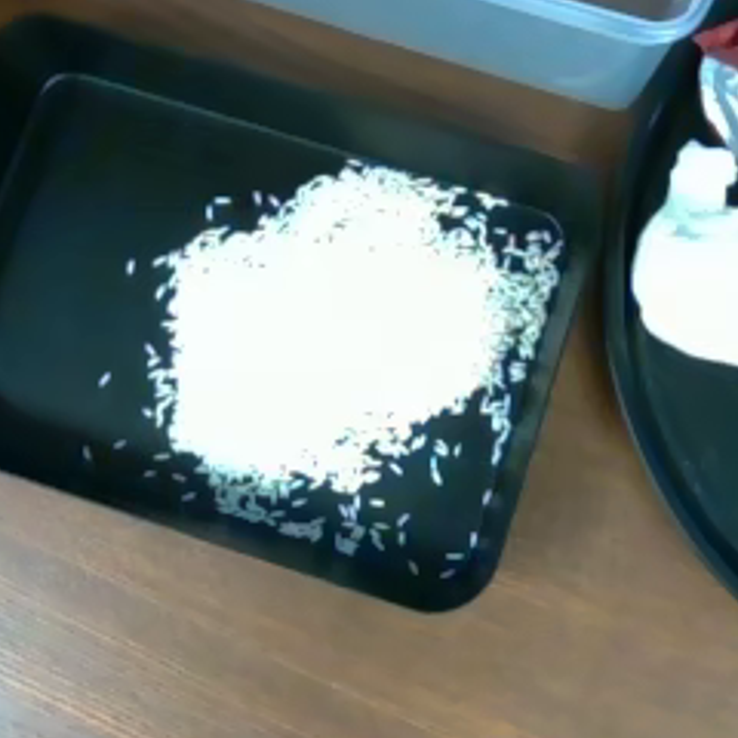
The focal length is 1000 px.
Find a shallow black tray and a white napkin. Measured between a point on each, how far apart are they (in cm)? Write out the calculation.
Shallow black tray: at (112, 133), depth: about 44.9 cm
White napkin: at (727, 275), depth: about 40.1 cm
Gap in the image plane: about 27.1 cm
Depth gap = 44.9 - 40.1 = 4.8 cm
Distance = sqrt(gap in the image plane^2 + depth gap^2) = sqrt(27.1^2 + 4.8^2) = 27.5 cm
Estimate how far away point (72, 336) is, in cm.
43.5
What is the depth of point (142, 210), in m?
0.443
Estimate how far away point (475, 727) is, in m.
0.403
